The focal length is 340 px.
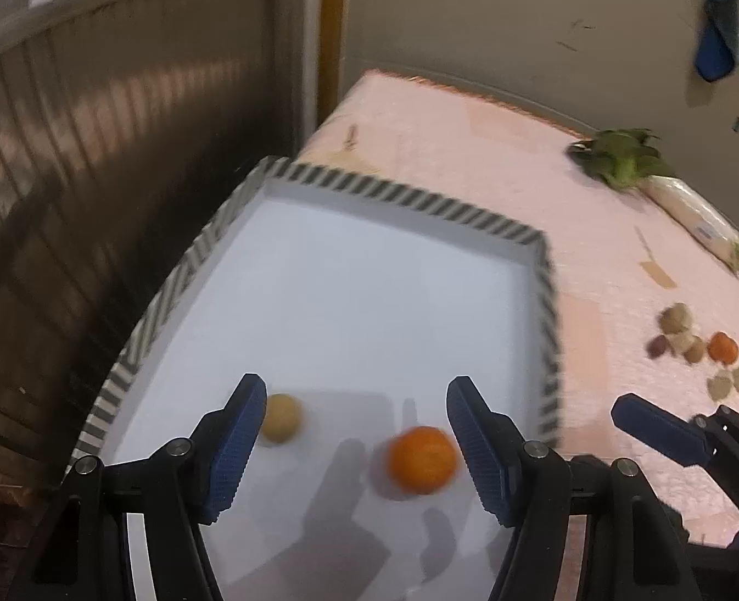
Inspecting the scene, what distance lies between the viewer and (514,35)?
19.09 inches

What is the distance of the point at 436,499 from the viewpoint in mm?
152

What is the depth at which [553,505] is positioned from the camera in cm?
5.4

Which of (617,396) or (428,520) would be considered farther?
(617,396)

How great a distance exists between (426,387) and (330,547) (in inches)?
4.09

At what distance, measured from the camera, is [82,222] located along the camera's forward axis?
19.8 centimetres

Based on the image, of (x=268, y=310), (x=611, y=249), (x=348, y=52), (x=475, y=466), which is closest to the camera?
(x=475, y=466)

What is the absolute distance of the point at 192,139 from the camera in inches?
12.72

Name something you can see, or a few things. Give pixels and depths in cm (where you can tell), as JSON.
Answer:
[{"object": "leafy green vegetable", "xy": [621, 160], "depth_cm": 35.5}, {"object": "white radish", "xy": [695, 217]}, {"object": "orange", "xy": [423, 459], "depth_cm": 13.8}, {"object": "tan round fruit", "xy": [280, 418], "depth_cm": 14.8}, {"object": "metal shutter", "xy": [58, 190]}, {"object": "pink padded table", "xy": [470, 124], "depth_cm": 41.5}]

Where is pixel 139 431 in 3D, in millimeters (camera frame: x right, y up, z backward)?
(-128, -74, -146)

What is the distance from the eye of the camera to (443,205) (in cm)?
23.8

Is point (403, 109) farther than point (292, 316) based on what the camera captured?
Yes

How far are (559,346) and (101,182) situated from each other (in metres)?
0.364

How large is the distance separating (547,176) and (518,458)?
15.70 inches

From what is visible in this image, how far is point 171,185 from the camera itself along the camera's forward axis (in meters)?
0.313

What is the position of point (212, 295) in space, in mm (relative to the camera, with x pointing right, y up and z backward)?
(-102, 3, -203)

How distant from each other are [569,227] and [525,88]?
19.25 inches

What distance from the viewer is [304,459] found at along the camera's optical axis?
0.514 ft
